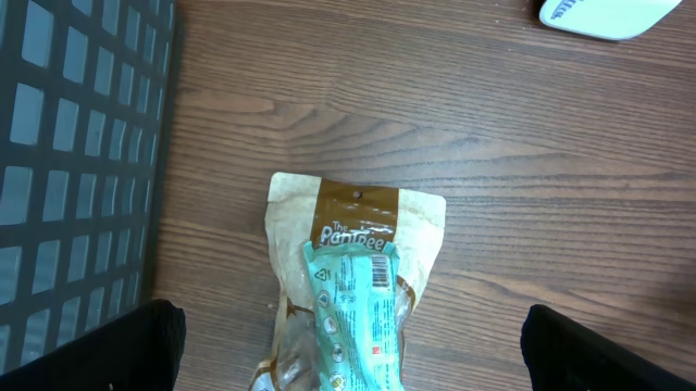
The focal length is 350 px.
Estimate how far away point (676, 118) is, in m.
0.311
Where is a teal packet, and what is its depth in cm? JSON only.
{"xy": [351, 269], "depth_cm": 26.7}
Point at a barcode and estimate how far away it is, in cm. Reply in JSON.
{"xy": [381, 266], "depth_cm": 27.3}
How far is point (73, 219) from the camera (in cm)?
19.1
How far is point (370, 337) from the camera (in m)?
0.264
